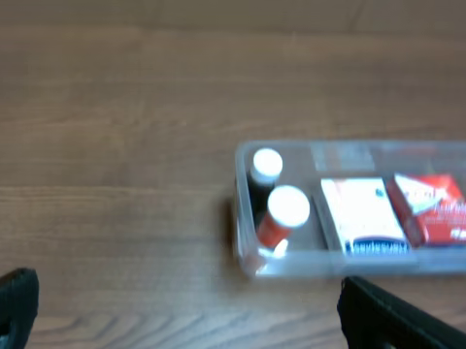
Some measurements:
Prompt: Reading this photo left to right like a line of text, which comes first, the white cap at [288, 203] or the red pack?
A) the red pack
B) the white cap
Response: B

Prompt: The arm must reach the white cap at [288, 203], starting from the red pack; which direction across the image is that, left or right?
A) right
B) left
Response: B

